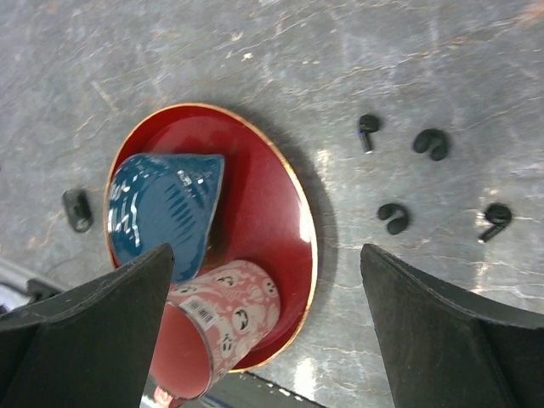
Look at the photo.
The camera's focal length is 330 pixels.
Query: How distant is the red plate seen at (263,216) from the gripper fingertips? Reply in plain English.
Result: The gap between the jaw tips and the red plate seen at (263,216) is about 0.196 m.
